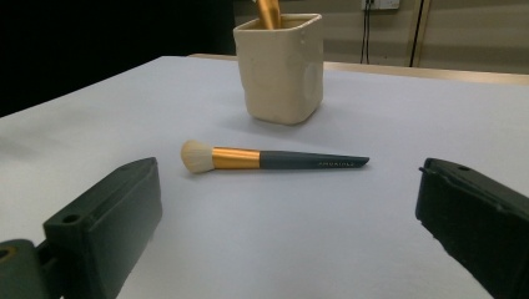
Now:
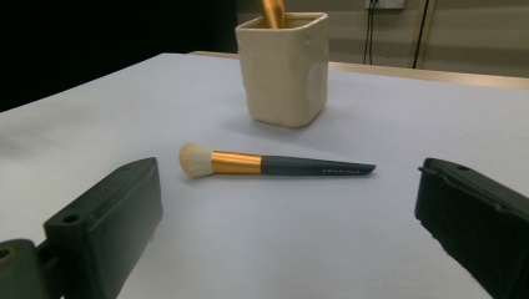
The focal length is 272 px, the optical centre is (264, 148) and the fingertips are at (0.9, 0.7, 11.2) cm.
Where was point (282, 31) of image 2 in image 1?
[278, 32]
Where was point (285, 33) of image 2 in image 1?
[280, 33]
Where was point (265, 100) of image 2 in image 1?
[263, 98]
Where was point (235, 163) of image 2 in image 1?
[235, 159]
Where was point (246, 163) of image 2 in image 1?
[245, 158]
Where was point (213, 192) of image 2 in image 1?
[214, 187]
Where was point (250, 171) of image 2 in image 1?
[250, 166]
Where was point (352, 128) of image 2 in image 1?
[348, 124]
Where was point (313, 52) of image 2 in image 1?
[308, 52]
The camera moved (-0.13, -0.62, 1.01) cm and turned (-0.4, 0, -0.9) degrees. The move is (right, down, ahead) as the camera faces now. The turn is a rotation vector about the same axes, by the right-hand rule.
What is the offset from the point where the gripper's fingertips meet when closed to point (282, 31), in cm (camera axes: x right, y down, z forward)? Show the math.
In image 1: (278, 32)
Lens distortion: small
Without the rotation = (278, 32) rotated by (0.4, 0, 0.9) degrees = (280, 30)
Parallax in x = 280 − 282 = -2 px, too small to triangulate
Depth ≈ 24.6 cm
Right of the camera = (x − centre x) × depth ÷ focal length = (282 − 264) × 24.6 ÷ 272 = 1.6 cm
Down from the camera = (y − centre y) × depth ÷ focal length = (31 − 148) × 24.6 ÷ 272 = -10.6 cm
Offset = (right, down, depth) − fingertips = (1.6, -10.6, 24.6) − (0.9, 0.7, 11.2) = (0.7, -11.3, 13.4) cm
Between the fingers? no
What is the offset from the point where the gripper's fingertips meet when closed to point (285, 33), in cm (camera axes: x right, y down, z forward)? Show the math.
In image 1: (280, 33)
Lens distortion: small
Without the rotation = (280, 33) rotated by (0.4, 0, 0.9) degrees = (282, 31)
Parallax in x = 282 − 285 = -3 px, too small to triangulate
Depth ≈ 24.6 cm
Right of the camera = (x − centre x) × depth ÷ focal length = (285 − 264) × 24.6 ÷ 272 = 1.9 cm
Down from the camera = (y − centre y) × depth ÷ focal length = (33 − 148) × 24.6 ÷ 272 = -10.4 cm
Offset = (right, down, depth) − fingertips = (1.9, -10.4, 24.6) − (0.9, 0.7, 11.2) = (1.0, -11.1, 13.4) cm
Between the fingers? no
